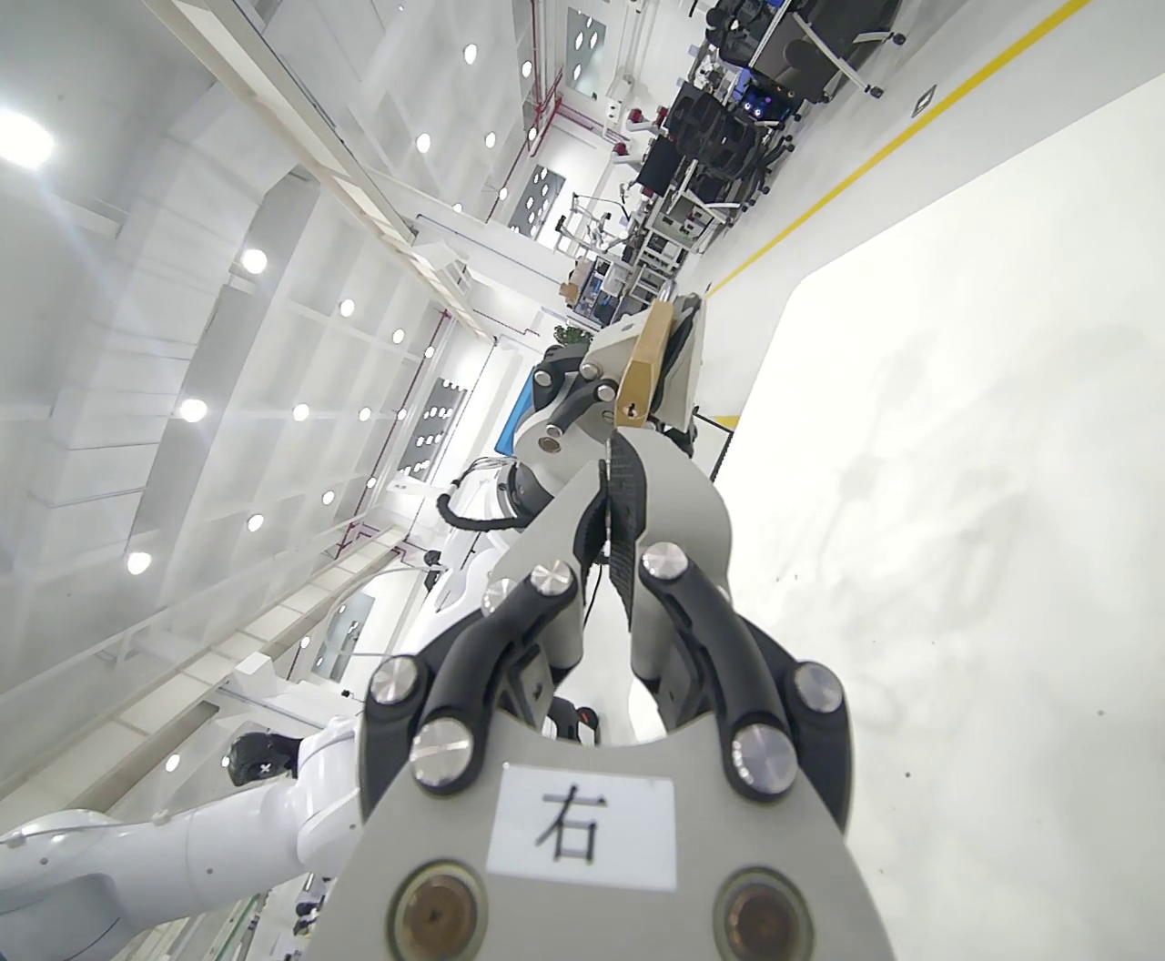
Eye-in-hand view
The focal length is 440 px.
Q: Okay, and how long is the white label (inches)? Tell me briefly.
A: The true length of the white label, not its pixel size, is 0.9 inches.
Q: Camera distance of the white label (inches)? Tell me briefly.
A: In this image, the depth of the white label is roughly 2.0 inches.
